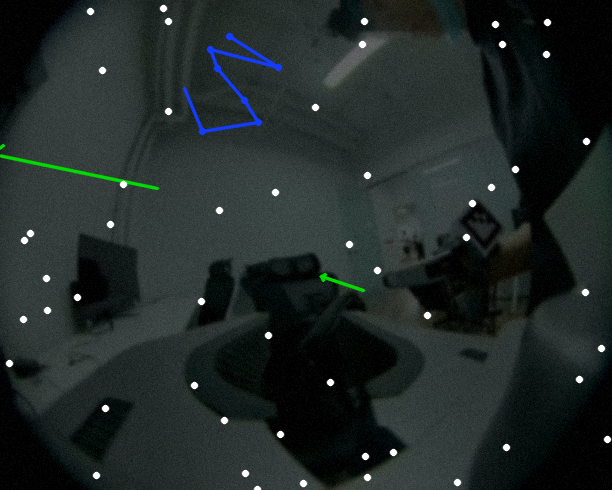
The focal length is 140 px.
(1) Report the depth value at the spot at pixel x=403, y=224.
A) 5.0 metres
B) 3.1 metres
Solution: B
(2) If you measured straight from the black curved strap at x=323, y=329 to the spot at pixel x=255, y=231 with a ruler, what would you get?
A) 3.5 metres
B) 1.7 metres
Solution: B
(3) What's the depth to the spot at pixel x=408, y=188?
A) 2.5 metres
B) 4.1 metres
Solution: A
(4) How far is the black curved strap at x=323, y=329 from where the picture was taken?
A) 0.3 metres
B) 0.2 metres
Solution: A
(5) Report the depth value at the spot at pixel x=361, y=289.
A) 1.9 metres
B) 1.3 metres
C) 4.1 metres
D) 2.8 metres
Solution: D
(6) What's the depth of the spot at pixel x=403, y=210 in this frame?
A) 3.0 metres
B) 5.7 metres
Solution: A
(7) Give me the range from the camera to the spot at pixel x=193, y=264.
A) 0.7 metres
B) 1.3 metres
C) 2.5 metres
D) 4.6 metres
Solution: B
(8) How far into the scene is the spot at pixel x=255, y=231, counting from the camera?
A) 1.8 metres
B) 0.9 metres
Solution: A
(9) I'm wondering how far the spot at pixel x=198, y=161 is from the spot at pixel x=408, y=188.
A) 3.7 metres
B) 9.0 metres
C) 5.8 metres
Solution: A
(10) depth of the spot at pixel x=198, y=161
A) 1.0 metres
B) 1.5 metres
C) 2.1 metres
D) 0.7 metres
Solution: B
